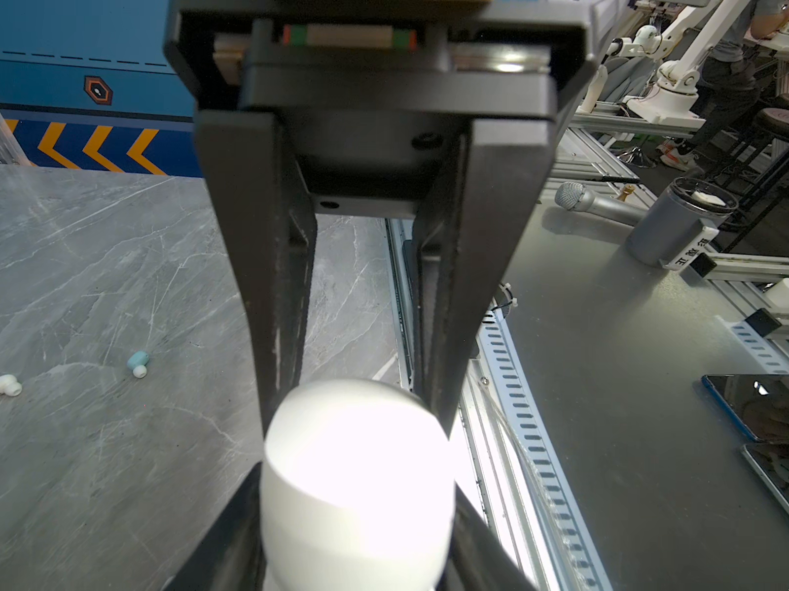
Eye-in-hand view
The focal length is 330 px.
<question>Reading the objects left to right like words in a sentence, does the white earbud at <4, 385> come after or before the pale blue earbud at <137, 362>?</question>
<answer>before</answer>
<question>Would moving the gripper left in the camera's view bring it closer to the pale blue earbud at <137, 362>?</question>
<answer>yes</answer>
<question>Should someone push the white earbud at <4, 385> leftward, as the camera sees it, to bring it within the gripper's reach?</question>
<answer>no</answer>
